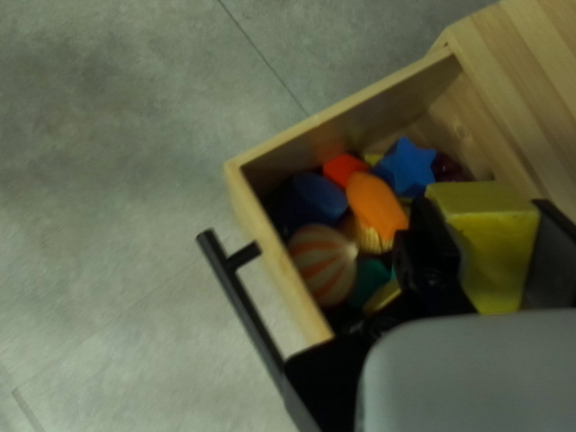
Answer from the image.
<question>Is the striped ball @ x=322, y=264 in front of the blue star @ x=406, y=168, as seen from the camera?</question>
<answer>Yes.</answer>
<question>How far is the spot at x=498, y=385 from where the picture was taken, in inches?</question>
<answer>2.6 in.</answer>
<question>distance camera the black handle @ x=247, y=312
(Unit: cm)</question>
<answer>26.3 cm.</answer>
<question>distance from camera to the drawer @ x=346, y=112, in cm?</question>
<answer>22.3 cm.</answer>
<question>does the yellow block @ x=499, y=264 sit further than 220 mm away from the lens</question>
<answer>No.</answer>
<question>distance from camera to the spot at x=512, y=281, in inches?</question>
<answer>5.7 in.</answer>
